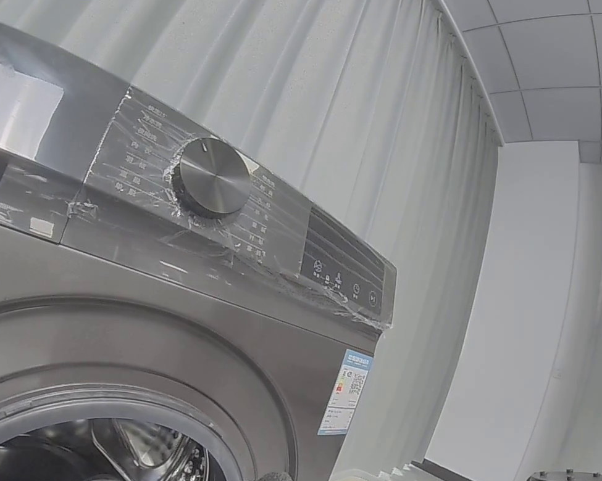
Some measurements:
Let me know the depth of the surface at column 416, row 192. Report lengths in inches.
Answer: Estimated at 63.1 inches.
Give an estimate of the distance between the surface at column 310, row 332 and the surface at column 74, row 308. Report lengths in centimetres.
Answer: It comes to 21.9 centimetres.
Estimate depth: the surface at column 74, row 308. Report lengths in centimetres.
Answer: Somewhere near 18.1 centimetres.
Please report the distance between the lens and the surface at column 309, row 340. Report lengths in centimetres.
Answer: Estimated at 31.8 centimetres.
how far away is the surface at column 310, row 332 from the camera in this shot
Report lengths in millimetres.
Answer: Approximately 319 millimetres.
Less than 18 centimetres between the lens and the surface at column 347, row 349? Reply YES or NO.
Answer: NO
